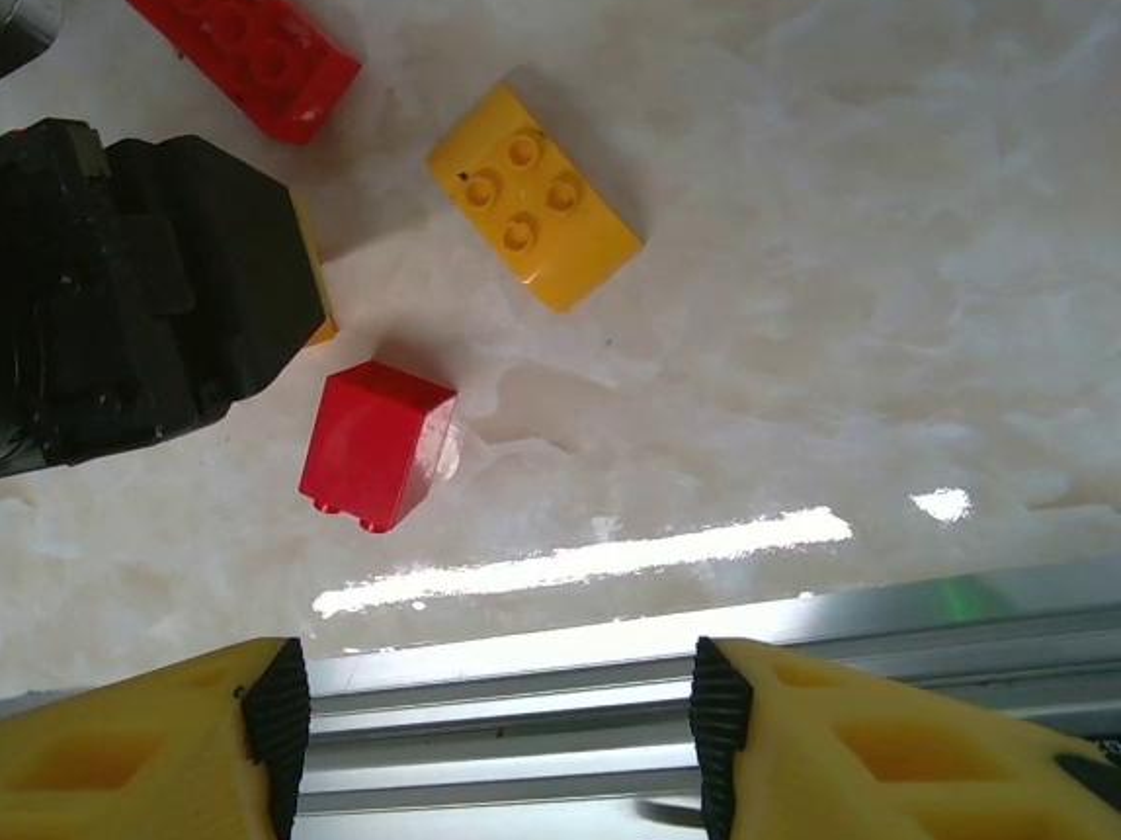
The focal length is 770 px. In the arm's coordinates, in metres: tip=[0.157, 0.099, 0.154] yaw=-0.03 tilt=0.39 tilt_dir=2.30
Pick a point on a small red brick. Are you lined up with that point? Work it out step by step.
Small red brick: at (375, 446)
Spot straight below the gripper: (628, 420)
Offset right in the picture: about -0.068 m
Offset up in the picture: about -0.005 m
Picture right, in the arm's axes = (cos(yaw), sin(yaw)) = (cos(-0.03), sin(-0.03)) = (1.000, -0.030)
Picture up, in the arm's axes = (-sin(yaw), cos(yaw)) = (0.030, 1.000)
Move = offset right * picture right + offset up * picture up = -0.068 * (1.000, -0.030) + (-0.005) * (0.030, 1.000) = (-0.068, -0.003) m
Goal = tip + move = (0.157, 0.099) + (-0.068, -0.003) = (0.089, 0.096) m
Length of the move = sqrt((-0.068)^2 + (-0.003)^2) = 0.068 m
Lined up (within 0.02 m)? 0.068 >= 0.02, so no
